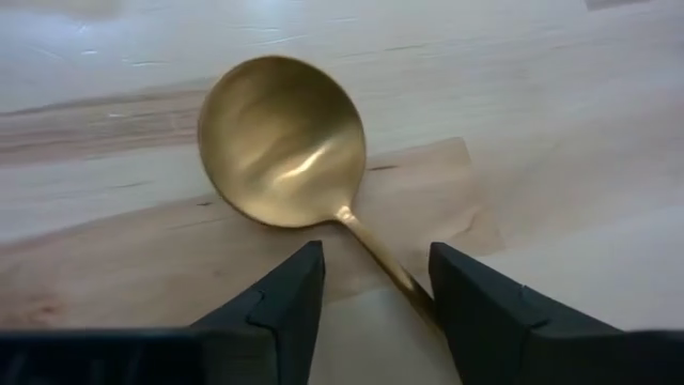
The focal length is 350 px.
tool tip to the gold spoon, distance please
Answer:
4.6cm
